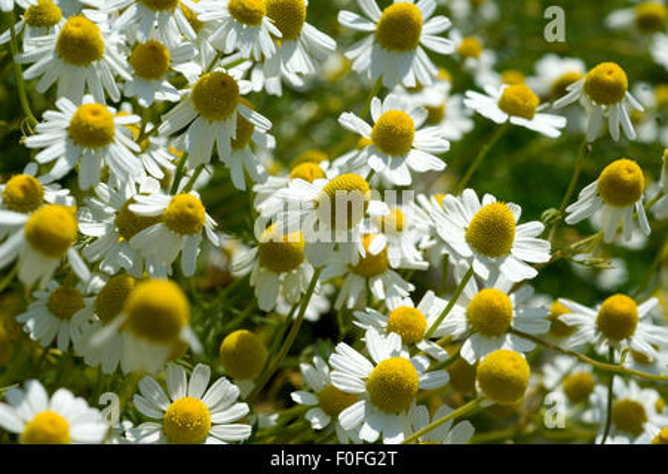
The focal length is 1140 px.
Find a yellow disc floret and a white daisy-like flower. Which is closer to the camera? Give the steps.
Yellow disc floret: pixel (158, 311), depth ~ 16.3 cm
White daisy-like flower: pixel (189, 409), depth ~ 20.7 cm
Compare the depths: 16.3 < 20.7
Answer: yellow disc floret
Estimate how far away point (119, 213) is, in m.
0.21
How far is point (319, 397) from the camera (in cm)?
22.7
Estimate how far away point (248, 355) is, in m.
0.23
